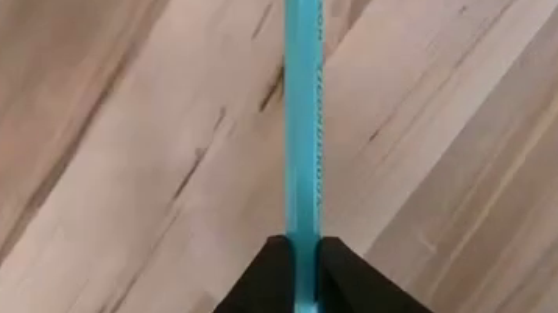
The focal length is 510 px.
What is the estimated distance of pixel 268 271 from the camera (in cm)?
8.6

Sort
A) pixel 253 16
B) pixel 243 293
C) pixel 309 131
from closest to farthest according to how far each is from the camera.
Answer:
1. pixel 243 293
2. pixel 309 131
3. pixel 253 16

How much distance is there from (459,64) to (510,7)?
0.84 inches

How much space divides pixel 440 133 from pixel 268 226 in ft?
0.189

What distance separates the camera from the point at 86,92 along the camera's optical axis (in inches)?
5.79

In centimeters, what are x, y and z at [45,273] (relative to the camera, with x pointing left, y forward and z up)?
(7.2, 15.2, -3.6)

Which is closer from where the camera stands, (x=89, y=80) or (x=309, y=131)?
(x=309, y=131)

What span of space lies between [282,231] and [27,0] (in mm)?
100

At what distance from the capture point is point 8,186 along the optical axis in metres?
0.149

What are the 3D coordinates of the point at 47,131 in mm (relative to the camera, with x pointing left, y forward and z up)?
(69, 148, 7)

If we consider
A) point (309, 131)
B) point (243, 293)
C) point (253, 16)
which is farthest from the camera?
point (253, 16)

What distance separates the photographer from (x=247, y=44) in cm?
14.7

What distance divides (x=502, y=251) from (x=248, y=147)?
8.3cm

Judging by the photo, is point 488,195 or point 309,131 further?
point 488,195

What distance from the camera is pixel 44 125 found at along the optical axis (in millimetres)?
148

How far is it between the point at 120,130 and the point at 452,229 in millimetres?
104

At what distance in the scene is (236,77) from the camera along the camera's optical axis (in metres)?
0.148

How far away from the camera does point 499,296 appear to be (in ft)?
0.512

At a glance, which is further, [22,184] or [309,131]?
[22,184]

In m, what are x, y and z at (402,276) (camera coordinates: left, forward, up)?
(-0.038, 0.155, -0.037)

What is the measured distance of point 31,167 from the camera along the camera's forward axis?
0.489ft

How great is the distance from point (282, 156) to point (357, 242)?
0.035m

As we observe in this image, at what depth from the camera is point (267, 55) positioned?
0.147m
